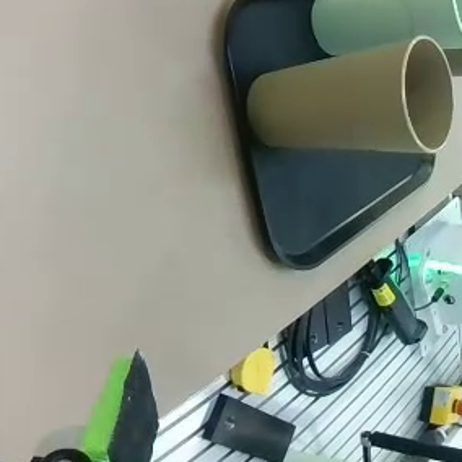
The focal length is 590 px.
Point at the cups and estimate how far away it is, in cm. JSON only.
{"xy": [357, 96], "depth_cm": 41.8}
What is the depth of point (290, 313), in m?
0.54
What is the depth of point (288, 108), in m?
0.47
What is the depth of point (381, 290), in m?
0.88
